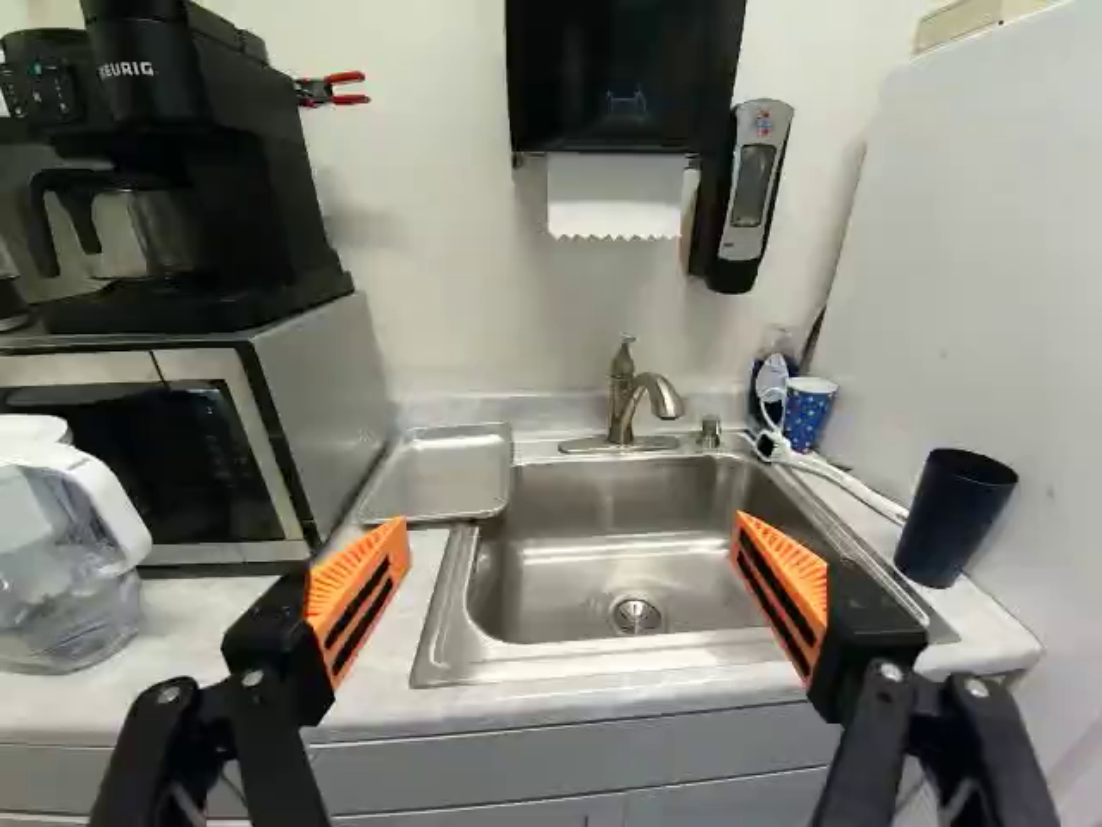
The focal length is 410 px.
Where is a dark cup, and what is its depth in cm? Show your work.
Pixel: (951, 522)
Edge pixels: (916, 581), (979, 456)
Span in pixels = √((979 − 916)² + (581 − 456)²) = 140 px
Real span ≈ 18.0 cm
Distance = focal length × real span / span in pixels = 410 × 18.0 / 140 = 52.7 cm
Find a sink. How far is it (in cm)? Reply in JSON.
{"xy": [601, 646], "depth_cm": 46.8}
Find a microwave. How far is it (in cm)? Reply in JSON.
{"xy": [181, 452], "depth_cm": 46.9}
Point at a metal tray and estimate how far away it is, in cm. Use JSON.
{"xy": [445, 474], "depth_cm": 78.2}
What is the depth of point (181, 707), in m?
0.096
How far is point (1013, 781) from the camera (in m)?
0.078
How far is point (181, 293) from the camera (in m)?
0.474
